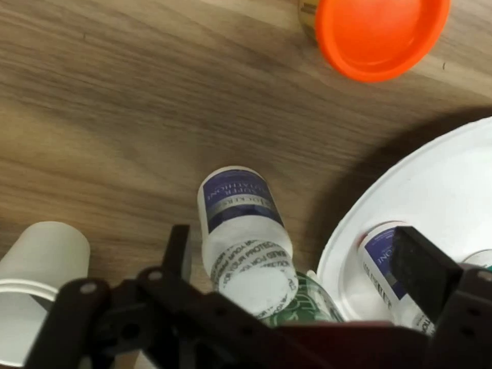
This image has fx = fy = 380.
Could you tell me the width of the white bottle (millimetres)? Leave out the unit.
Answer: 44
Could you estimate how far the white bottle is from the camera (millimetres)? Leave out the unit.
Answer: 175
